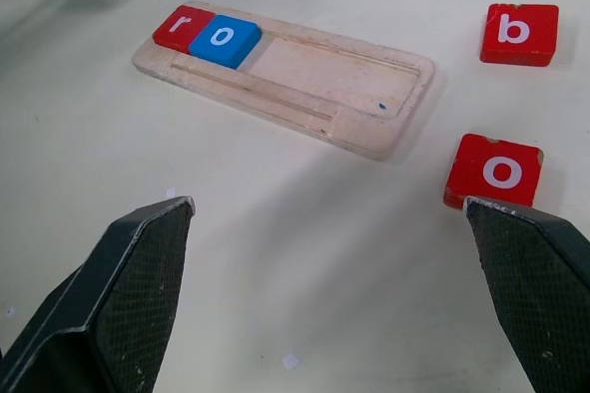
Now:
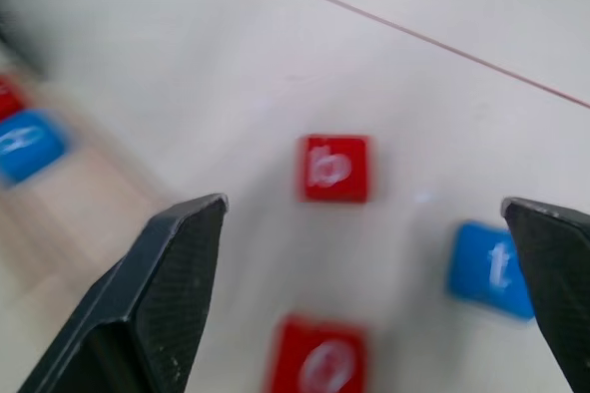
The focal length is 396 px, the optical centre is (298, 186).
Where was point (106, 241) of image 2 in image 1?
[331, 69]
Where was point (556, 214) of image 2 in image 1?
on the gripper
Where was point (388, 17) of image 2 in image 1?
out of view
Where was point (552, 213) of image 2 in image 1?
on the gripper
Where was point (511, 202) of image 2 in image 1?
on the gripper
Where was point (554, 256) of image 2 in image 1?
on the gripper
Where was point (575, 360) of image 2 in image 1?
on the gripper
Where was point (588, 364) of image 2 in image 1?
on the gripper
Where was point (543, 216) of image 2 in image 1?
on the gripper
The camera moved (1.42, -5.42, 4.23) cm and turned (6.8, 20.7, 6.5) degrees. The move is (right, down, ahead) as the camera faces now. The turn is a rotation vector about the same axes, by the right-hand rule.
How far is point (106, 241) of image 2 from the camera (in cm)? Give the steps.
In image 1: (331, 69)
Lens distortion: small
Without the rotation = (331, 69) rotated by (-6.8, -20.7, -6.5) degrees = (175, 121)
Shift in y = 121 − 241 = -120 px
Pixels from centre = 121 − 186 = -65 px
Depth = (focal length × move down − pixels from centre × move ahead) ÷ shift = (396 × (-5.42) − (-65) × 4.23) ÷ (-120) = (-2146.32 − (-274.95)) ÷ (-120) = -1871.37 ÷ (-120) = 15.6 cm
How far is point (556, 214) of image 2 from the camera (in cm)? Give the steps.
In image 1: it moves with the camera, so can't triangulate
Depth by eye ≈ 8.1 cm
